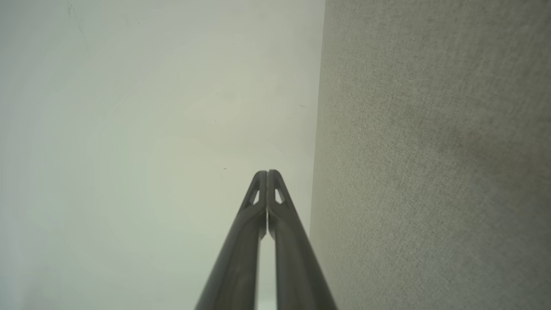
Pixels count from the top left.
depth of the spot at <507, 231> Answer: 4.1 in
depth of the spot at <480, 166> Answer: 4.5 in
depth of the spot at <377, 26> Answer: 7.8 in
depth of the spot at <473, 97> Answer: 4.6 in
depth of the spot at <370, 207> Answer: 9.1 in
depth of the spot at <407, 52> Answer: 6.5 in
